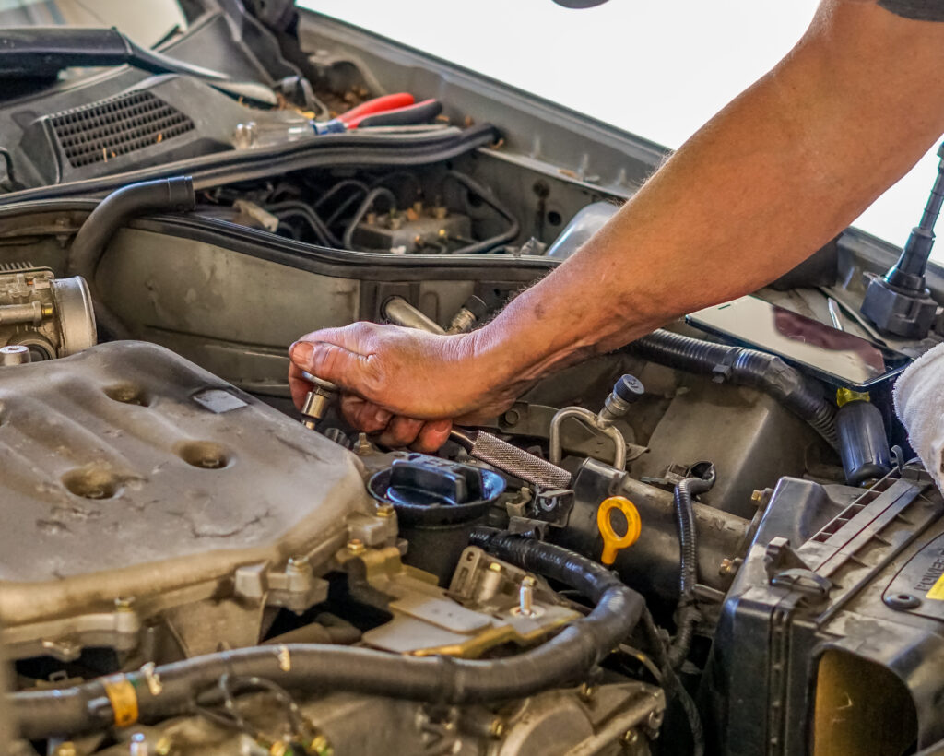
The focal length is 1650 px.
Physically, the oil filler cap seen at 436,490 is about 8 centimeters in length.
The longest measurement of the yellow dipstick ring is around 4 centimeters.
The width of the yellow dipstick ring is 3 centimeters.
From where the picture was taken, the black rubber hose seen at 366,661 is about 82 centimeters away.
